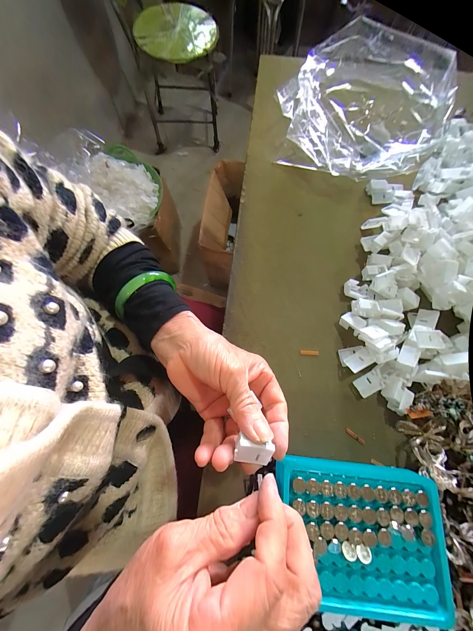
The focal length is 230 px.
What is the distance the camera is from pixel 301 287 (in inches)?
11.62

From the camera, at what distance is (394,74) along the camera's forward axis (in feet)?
1.13

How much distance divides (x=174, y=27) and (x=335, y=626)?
1.64m

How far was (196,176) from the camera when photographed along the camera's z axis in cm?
127.1

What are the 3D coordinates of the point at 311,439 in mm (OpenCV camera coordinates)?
(80, 133, 242)

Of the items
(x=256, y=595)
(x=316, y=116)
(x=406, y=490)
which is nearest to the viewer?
(x=256, y=595)

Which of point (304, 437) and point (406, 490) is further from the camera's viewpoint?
point (304, 437)

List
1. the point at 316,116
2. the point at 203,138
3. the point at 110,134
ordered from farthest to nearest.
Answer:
1. the point at 203,138
2. the point at 110,134
3. the point at 316,116

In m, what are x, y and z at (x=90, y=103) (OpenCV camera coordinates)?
(-0.680, -0.986, 1.055)

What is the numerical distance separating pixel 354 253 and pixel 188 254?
0.95 metres

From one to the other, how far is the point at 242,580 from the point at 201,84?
1725 mm

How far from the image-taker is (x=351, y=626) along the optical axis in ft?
0.63

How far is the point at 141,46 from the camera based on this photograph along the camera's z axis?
923 millimetres

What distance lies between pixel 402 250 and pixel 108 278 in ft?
1.15

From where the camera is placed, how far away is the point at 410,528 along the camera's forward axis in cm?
18.4

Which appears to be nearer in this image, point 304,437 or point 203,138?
point 304,437

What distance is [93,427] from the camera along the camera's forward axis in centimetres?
16.9

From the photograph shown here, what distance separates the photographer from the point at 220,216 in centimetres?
90.0

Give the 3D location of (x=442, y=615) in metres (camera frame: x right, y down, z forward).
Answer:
(0.156, 0.226, 0.170)

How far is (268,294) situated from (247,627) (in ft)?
0.83

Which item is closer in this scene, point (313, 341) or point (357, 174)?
point (313, 341)

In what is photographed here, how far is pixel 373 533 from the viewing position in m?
0.18

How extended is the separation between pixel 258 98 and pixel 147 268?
1.252ft
